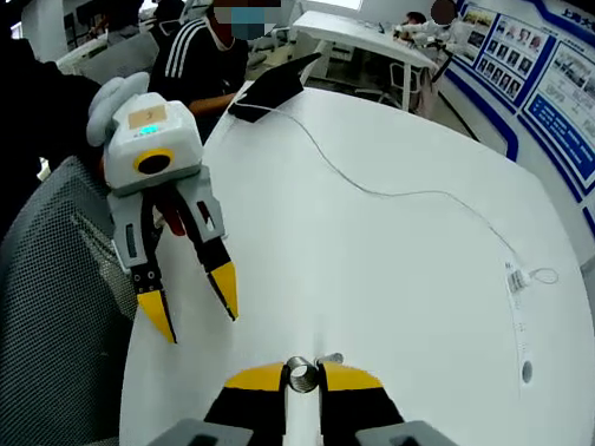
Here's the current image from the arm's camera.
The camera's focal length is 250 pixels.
The spot at x=390, y=210 is at a depth of 0.38 m.
The distance separating the spot at x=440, y=137 and the spot at x=141, y=113 is roughly 0.69 m.
Measured from the camera, the spot at x=440, y=137 sits behind the spot at x=337, y=132 by 0.10 m.
From the lens, the spot at x=256, y=338 is about 0.24 m away.
The estimated depth of the spot at x=116, y=246 from the camera is 0.16 m.
The spot at x=248, y=281 sits 0.28 m from the camera.
The distance from the camera to the spot at x=141, y=113 is 0.14 m.
Straight-line distance, the spot at x=337, y=132 to the spot at x=248, y=281: 0.35 m.
